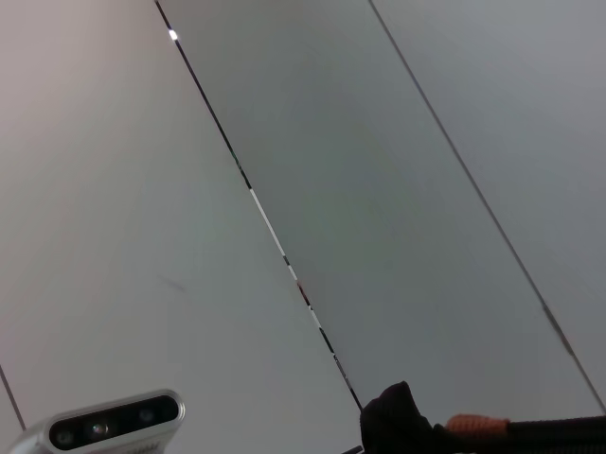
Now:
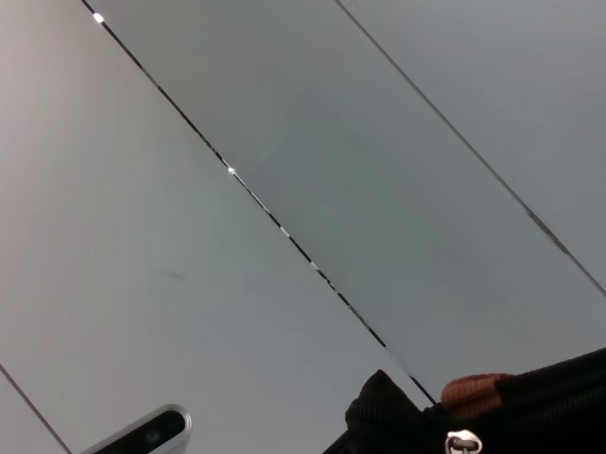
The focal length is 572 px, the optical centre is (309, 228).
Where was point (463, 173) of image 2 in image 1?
[486, 250]
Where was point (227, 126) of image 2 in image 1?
[267, 156]
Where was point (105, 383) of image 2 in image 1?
[80, 372]
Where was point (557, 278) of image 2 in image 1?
[554, 375]
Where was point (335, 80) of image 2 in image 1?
[384, 135]
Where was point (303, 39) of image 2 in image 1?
[364, 91]
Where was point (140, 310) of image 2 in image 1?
[134, 309]
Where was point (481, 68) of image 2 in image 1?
[528, 154]
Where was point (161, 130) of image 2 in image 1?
[202, 144]
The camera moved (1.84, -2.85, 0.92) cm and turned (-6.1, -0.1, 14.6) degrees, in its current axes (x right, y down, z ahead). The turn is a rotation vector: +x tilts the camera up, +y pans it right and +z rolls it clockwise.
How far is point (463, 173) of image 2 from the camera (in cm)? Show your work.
Same point in image 1: (486, 250)
Lens distortion: small
Without the rotation = (486, 250) rotated by (6.1, 0.1, -14.6) degrees = (480, 144)
Disparity in y = 144 − 173 = -29 px
Pixels from centre = 144 − 228 = -84 px
Depth = (focal length × move down − pixels from centre × move ahead) / disparity = (572 × (-2.85) − (-84) × 0.92) / (-29) = (-1630.2 − (-77.28)) / (-29) = -1552.92 / (-29) = 53.5 cm
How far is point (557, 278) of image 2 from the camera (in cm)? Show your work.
Same point in image 1: (554, 375)
Lens distortion: small
Without the rotation = (554, 375) rotated by (6.1, 0.1, -14.6) degrees = (572, 247)
Disparity in y = 247 − 278 = -31 px
Pixels from centre = 247 − 228 = 19 px
Depth = (focal length × move down − pixels from centre × move ahead) / disparity = (572 × (-2.85) − 19 × 0.92) / (-31) = (-1630.2 − 17.48) / (-31) = -1647.68 / (-31) = 53.2 cm
